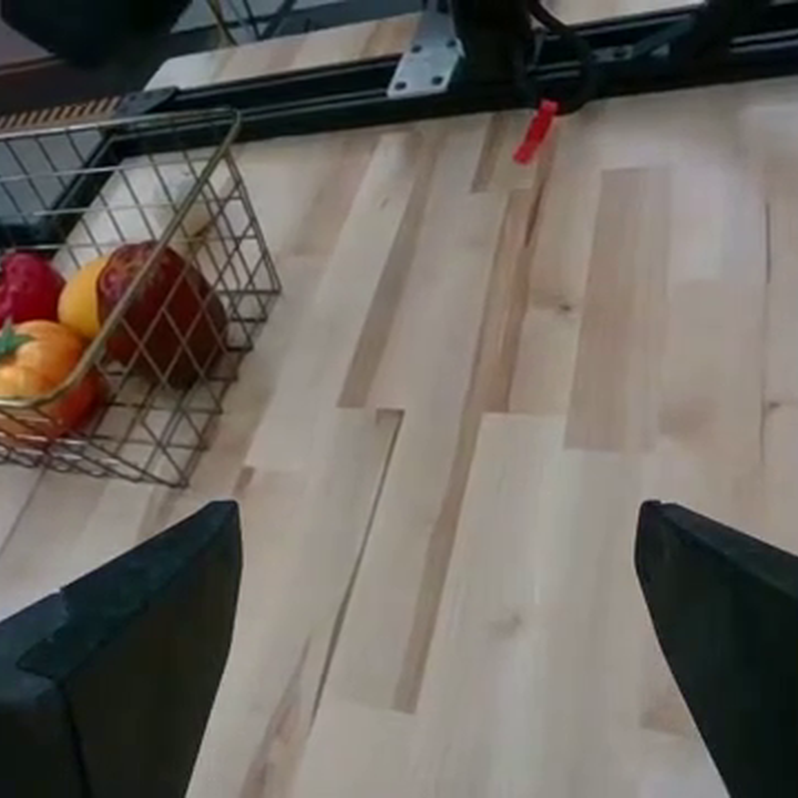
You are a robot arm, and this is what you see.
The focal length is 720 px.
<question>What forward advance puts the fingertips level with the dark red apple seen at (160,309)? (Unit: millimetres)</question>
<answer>303 mm</answer>
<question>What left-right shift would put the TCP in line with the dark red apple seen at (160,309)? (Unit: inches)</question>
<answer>left: 5.2 in</answer>
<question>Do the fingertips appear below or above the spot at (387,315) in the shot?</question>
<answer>below</answer>
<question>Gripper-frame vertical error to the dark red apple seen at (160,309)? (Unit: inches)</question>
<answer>down: 1.3 in</answer>
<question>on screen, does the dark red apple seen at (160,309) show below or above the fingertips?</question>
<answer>above</answer>
